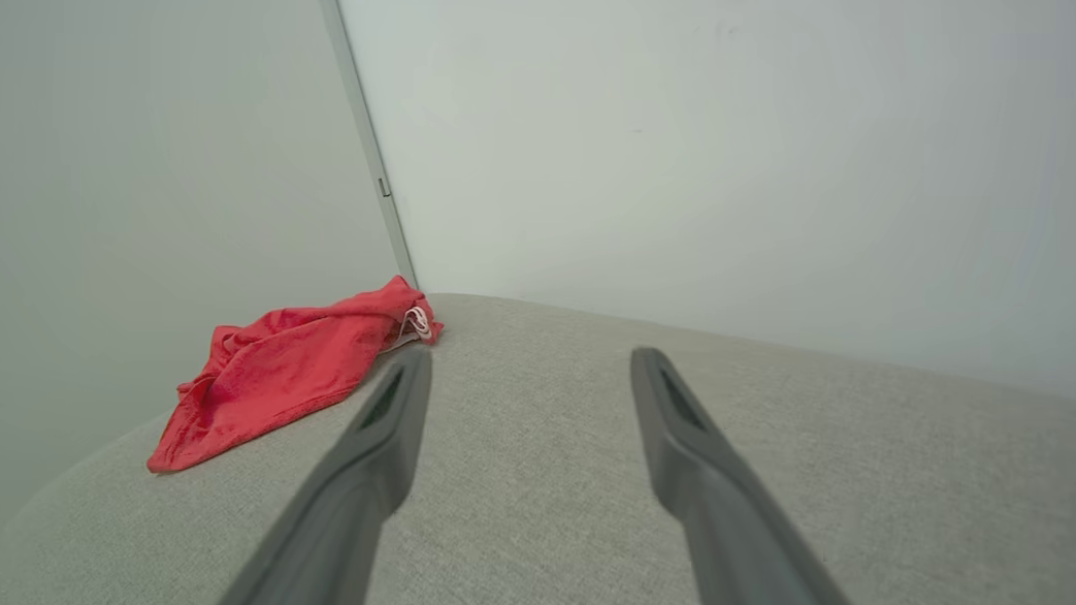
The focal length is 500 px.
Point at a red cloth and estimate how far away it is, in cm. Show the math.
Location: (290, 362)
Opposite edges: (174, 410), (426, 299)
Span in pixels = √((426 - 174)² + (410 - 299)²) = 275 px
Actual span ≈ 23.3 cm
Distance from the camera = focal length · actual span / span in pixels = 500 · 23.3 / 275 = 42.4 cm
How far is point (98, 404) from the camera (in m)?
0.67
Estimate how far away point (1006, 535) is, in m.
0.22
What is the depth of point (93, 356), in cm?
65.5
